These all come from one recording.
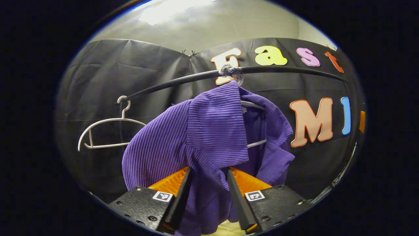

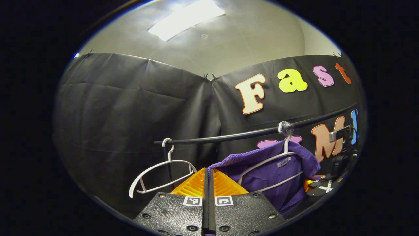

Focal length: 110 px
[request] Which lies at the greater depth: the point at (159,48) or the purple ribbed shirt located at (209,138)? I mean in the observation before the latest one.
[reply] the point at (159,48)
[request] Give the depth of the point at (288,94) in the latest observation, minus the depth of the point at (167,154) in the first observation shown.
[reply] 40.7cm
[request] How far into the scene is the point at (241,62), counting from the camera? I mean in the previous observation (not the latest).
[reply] 57.9cm
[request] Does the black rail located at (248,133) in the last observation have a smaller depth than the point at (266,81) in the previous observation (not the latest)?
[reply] yes
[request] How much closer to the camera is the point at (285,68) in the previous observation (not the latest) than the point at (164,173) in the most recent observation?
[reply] 34.9cm
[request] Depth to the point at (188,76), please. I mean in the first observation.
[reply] 19.7cm
